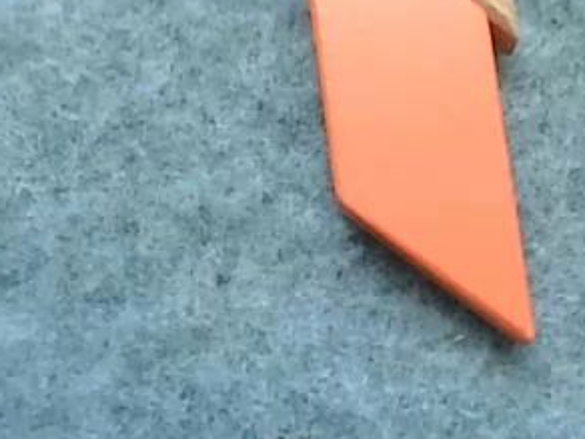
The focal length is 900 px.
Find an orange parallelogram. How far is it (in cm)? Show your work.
Location: (415, 129)
Endpoints: (326, 124), (497, 98)
Span in the image = sqrt((497 - 326)^2 + (124 - 98)^2) = 173 px
True span ≈ 2.4 cm
Depth = focal length * true span / span in the image = 900 * 2.4 / 173 = 12.5 cm
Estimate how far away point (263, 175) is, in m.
0.14
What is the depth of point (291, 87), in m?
0.14
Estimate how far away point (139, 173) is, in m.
0.14
